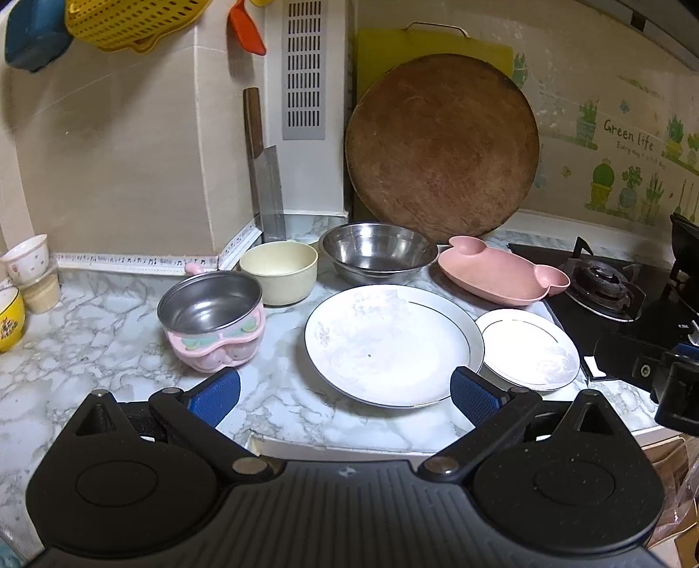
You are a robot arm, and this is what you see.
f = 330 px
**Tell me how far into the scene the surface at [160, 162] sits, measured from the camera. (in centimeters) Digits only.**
35.5

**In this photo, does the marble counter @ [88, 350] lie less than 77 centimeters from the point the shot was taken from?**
Yep

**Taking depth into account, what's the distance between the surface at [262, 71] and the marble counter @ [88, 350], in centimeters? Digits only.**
53.7

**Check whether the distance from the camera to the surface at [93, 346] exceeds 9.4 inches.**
Yep

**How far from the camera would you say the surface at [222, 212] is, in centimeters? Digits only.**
42.9

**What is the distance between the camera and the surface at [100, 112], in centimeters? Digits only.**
31.4

